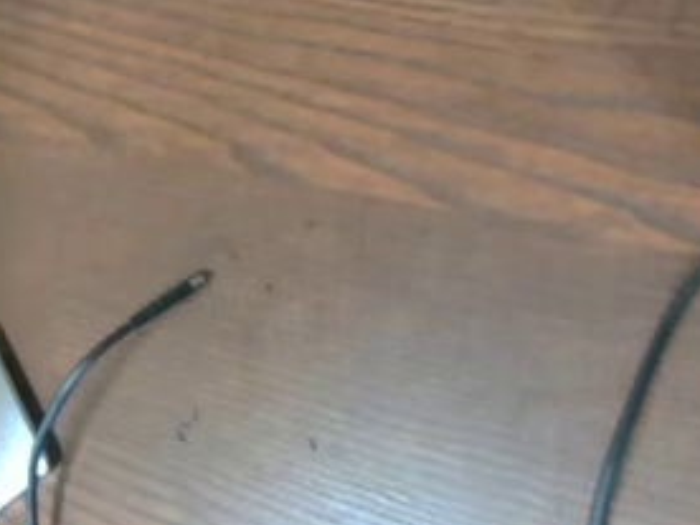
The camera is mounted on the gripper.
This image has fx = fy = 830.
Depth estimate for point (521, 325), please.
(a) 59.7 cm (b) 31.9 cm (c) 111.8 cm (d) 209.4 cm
(b) 31.9 cm
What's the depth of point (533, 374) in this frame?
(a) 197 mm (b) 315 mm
(b) 315 mm
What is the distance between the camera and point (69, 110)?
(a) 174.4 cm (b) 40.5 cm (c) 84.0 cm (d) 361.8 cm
(b) 40.5 cm
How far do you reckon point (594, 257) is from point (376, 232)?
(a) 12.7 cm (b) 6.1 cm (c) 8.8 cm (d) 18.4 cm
(c) 8.8 cm
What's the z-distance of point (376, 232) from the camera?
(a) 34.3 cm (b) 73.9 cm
(a) 34.3 cm
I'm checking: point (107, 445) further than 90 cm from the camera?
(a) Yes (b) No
(b) No
